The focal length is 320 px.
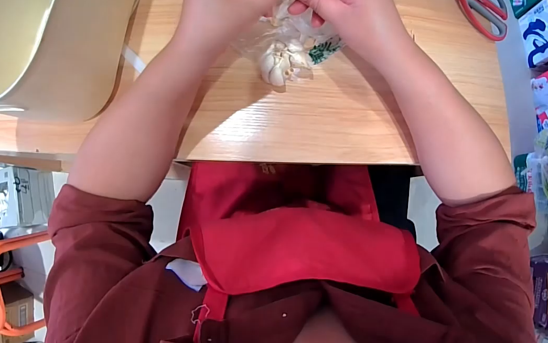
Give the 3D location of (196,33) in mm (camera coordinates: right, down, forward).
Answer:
(-63, -110, 237)

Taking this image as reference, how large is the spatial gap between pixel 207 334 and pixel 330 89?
26.9 centimetres

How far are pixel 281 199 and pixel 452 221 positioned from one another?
358mm

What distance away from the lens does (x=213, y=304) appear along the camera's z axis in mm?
230

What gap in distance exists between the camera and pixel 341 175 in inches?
25.06

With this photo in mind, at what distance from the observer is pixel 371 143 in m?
0.335

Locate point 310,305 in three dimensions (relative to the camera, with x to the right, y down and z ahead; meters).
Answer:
(0.028, 0.105, 0.237)

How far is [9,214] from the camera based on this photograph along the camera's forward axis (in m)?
0.855

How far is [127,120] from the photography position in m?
0.263

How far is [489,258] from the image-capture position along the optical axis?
0.812 ft

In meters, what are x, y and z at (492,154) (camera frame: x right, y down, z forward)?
(0.217, -0.013, 0.266)

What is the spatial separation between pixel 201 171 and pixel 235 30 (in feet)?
1.194

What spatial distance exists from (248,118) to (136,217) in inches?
6.15

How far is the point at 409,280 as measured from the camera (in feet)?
0.866

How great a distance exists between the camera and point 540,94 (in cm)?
103.5

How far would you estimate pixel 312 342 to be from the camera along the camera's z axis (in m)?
0.209
